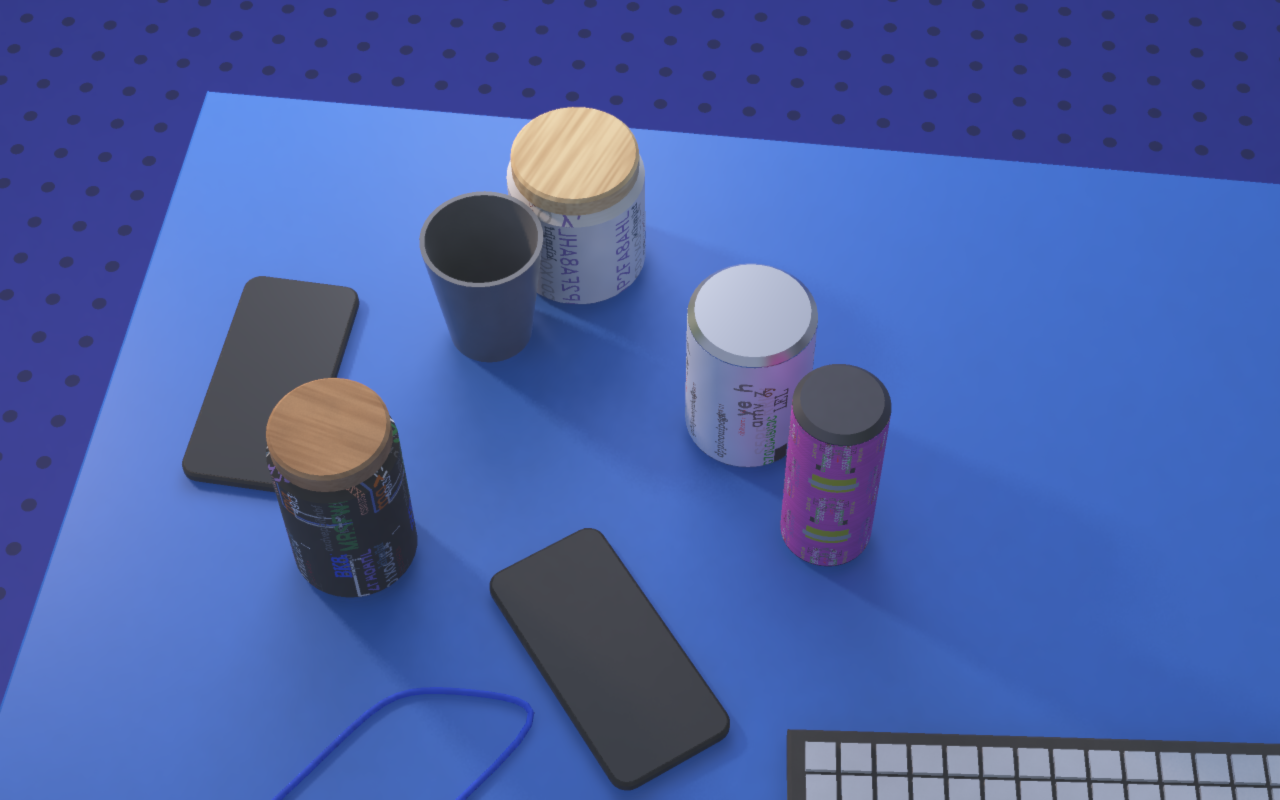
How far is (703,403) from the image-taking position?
1.172 meters

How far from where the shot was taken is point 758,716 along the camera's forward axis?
3.662 ft

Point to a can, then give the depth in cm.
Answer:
[834, 463], 107.8 cm

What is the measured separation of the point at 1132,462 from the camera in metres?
1.210

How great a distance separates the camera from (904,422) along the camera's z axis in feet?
4.030

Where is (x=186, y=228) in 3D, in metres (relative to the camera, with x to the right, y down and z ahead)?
(-0.296, -0.112, 1.320)

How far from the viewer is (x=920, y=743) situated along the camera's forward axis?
3.579ft

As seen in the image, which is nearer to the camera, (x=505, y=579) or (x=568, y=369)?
(x=505, y=579)

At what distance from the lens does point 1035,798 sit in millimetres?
1069

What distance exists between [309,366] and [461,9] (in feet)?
4.025

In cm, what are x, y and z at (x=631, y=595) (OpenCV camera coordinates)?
(-0.5, 11.1, 115.1)

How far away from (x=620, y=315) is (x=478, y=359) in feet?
0.312

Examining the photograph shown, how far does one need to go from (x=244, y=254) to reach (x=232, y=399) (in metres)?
0.121

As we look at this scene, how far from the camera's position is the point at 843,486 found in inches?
43.15

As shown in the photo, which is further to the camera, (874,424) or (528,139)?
(528,139)

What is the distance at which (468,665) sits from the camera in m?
1.135

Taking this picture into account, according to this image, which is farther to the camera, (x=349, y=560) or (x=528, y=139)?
(x=528, y=139)

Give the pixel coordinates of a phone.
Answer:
(263, 369)

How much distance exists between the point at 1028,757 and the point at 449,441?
1.279 ft
